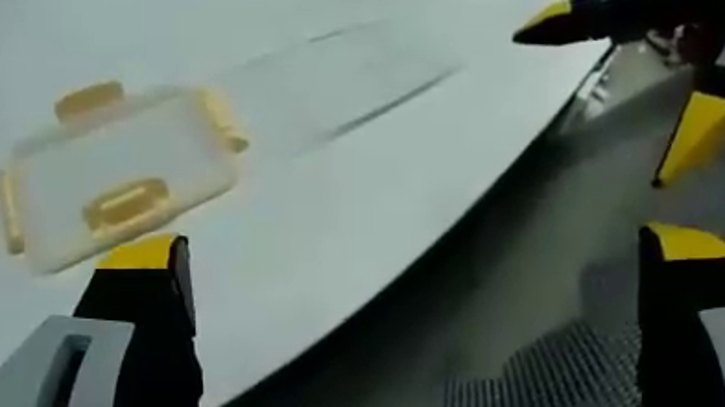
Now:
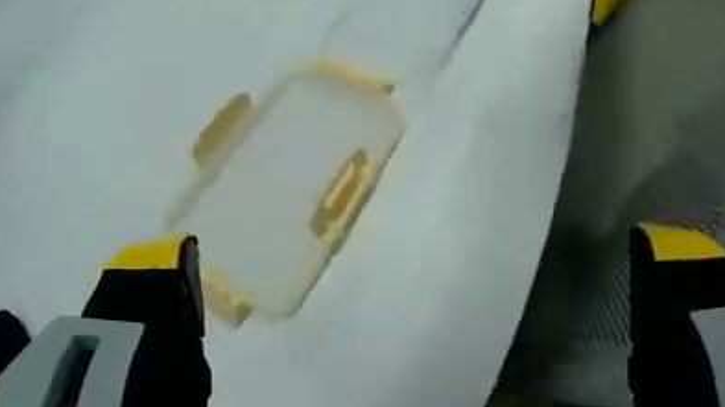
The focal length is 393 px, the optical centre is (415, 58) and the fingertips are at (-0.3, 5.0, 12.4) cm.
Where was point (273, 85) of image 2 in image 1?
[156, 91]
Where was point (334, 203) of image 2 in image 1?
[111, 210]
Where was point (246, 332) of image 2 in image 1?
[15, 261]
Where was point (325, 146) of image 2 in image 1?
[145, 161]
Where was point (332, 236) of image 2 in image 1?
[103, 236]
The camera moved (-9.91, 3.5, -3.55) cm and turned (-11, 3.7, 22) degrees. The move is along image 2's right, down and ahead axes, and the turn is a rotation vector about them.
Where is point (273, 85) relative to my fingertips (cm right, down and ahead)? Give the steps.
Same point in image 1: (156, 91)
Lens distortion: too large to triangulate
Depth ≈ 30.5 cm
Right of the camera ≈ -11.6 cm
Down from the camera ≈ 2.2 cm
From the fingertips = (right, down, depth) - fingertips = (-11.6, 2.2, 30.5) - (-0.3, 5.0, 12.4) = (-11.3, -2.8, 18.1) cm
Between the fingers? no
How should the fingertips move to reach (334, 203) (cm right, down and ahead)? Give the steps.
Same point in image 1: (111, 210)
Lens distortion: too large to triangulate
Depth ≈ 20.5 cm
Right of the camera ≈ -4.5 cm
Down from the camera ≈ 8.1 cm
From the fingertips = (right, down, depth) - fingertips = (-4.5, 8.1, 20.5) - (-0.3, 5.0, 12.4) = (-4.2, 3.1, 8.1) cm
Between the fingers? no
